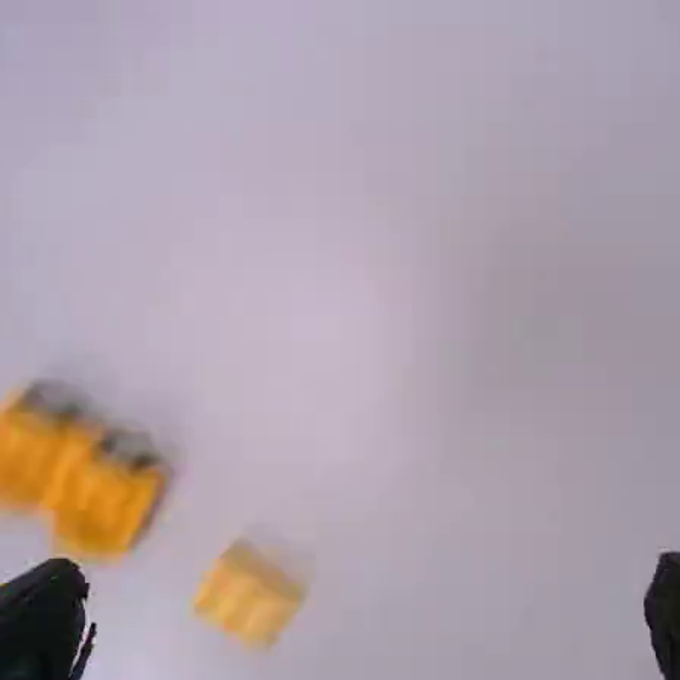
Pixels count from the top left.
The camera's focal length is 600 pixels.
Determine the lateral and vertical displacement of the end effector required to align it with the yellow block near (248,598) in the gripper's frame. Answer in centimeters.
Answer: 6.5 centimeters to the left / 17.6 centimeters down
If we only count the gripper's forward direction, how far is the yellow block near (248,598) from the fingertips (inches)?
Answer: about 6.4 inches
